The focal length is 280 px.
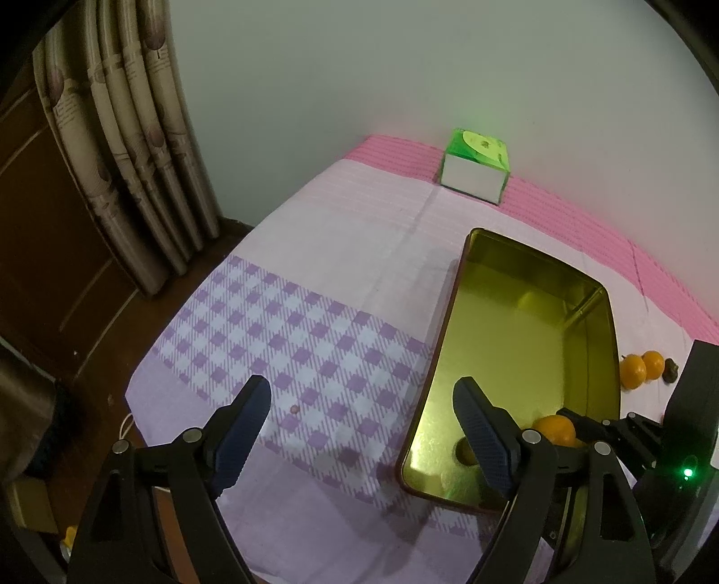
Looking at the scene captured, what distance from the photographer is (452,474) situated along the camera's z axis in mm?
167

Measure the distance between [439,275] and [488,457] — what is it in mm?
215

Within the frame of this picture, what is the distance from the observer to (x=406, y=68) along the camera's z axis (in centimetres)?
34.0

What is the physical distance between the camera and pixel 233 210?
0.91m

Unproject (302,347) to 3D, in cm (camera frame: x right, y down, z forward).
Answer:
(-4.8, 3.6, 22.3)

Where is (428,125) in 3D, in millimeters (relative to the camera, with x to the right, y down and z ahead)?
(124, -325, 415)

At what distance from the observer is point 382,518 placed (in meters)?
0.15

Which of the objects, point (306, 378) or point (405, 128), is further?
point (405, 128)

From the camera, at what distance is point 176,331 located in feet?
0.74

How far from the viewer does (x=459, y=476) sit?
166mm

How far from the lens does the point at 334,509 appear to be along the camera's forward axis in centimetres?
15.4

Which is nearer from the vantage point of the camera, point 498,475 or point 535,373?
point 498,475

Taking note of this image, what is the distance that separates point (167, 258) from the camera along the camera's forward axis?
2.698 ft

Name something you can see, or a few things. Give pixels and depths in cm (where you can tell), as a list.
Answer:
- held mandarin [555,429]: 15.0 cm
- tray [454,315]

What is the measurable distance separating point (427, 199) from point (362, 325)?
0.21 metres

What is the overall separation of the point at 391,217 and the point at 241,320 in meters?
0.20

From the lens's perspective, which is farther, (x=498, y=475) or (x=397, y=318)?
(x=397, y=318)

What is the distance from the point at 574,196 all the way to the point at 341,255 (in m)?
0.44
